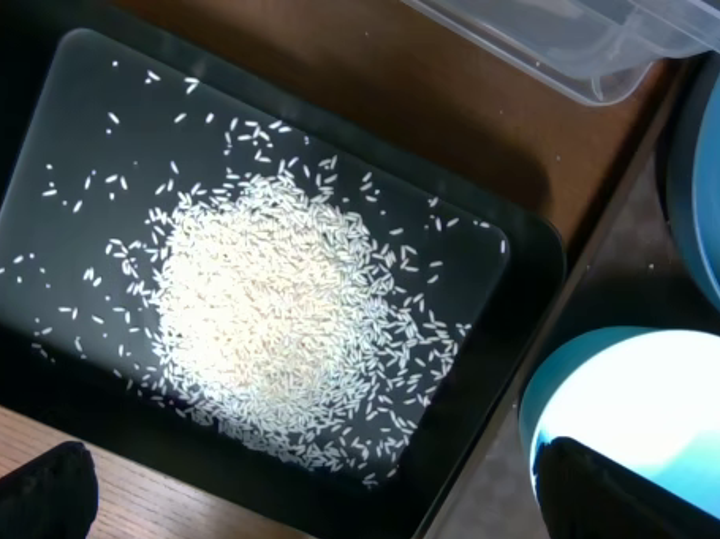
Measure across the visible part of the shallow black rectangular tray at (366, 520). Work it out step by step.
True size: about 19.1 cm
Edge pixels: (140, 462), (293, 98)
Size in the image = sqrt((293 - 140)^2 + (462 - 98)^2) = 395 px
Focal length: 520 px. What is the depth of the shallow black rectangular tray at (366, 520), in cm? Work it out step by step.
Distance from the camera = focal length * true size / size in the image = 520 * 19.1 / 395 = 25.1 cm
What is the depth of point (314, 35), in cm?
24.5
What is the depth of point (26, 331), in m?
0.27
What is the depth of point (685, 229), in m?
0.23
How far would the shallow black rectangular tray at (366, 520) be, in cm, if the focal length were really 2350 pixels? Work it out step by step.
Distance from the camera = focal length * true size / size in the image = 2350 * 19.1 / 395 = 113.6 cm
